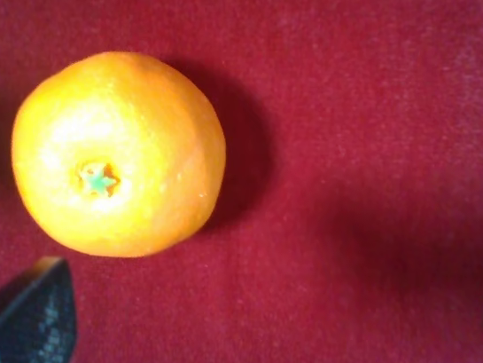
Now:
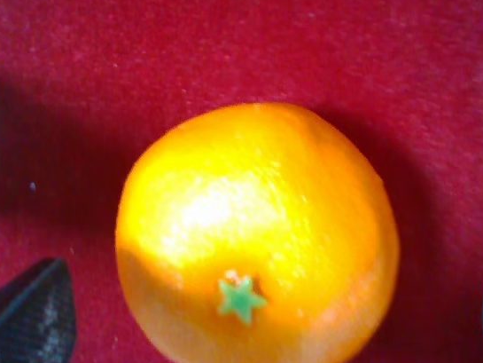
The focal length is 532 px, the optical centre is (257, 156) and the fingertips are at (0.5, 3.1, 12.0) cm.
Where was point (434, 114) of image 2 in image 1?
[254, 54]
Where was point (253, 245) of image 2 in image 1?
[100, 143]
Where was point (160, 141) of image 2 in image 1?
[36, 87]
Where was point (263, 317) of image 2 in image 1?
[116, 192]
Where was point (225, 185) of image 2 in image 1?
[76, 104]
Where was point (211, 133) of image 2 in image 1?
[67, 74]
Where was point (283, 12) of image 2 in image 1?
out of view
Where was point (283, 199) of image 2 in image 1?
[116, 108]
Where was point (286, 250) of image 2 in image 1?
[123, 143]
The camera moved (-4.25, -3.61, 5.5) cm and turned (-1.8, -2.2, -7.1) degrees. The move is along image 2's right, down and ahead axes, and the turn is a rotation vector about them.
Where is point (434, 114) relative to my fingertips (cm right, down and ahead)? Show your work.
Match in image 1: (254, 54)
Lens distortion: small
Without the rotation = (254, 54) rotated by (1.8, 2.2, 7.1) degrees = (288, 38)
Disparity in x = 288 - 434 = -146 px
Pixels from centre = 288 - 257 = 31 px
Depth = (focal length × move right - pixels from centre × move ahead) / disparity = (532 × (-4.25) - 31 × 5.5) / (-146) = (-2261 - 170.5) / (-146) = -2431.5 / (-146) = 16.7 cm
Right of the camera = (x - centre x) × depth / focal length = (434 - 257) × 16.7 / 532 = 5.6 cm
Down from the camera = (y - centre y) × depth / focal length = (114 - 156) × 16.7 / 532 = -1.3 cm
Offset = (right, down, depth) - fingertips = (5.6, -1.3, 16.7) - (0.5, 3.1, 12.0) = (5.1, -4.4, 4.7) cm
Between the fingers? no
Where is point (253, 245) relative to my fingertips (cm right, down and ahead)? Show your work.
Match in image 1: (100, 143)
Lens distortion: small
Without the rotation = (100, 143) rotated by (1.8, 2.2, 7.1) degrees = (125, 109)
Disparity in y = 109 - 245 = -136 px
Pixels from centre = 109 - 156 = -47 px
Depth = (focal length × move down - pixels from centre × move ahead) / disparity = (532 × (-3.61) - (-47) × 5.5) / (-136) = (-1920.52 - (-258.5)) / (-136) = -1662.02 / (-136) = 12.2 cm
Right of the camera = (x - centre x) × depth / focal length = (253 - 257) × 12.2 / 532 = -0.1 cm
Down from the camera = (y - centre y) × depth / focal length = (245 - 156) × 12.2 / 532 = 2.0 cm
Offset = (right, down, depth) - fingertips = (-0.1, 2.0, 12.2) - (0.5, 3.1, 12.0) = (-0.6, -1.1, 0.2) cm
Between the fingers? maybe
